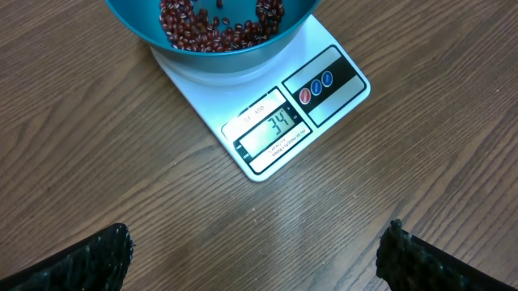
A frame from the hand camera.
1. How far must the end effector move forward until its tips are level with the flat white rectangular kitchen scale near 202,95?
17.0cm or so.
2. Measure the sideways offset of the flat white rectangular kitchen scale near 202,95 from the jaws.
5.3cm to the left, more or less.
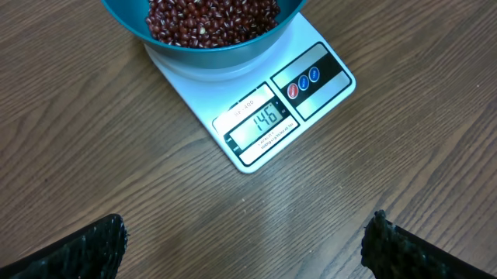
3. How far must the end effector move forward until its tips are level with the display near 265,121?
15.8cm or so.
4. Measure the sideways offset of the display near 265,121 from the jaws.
1.5cm to the right, more or less.
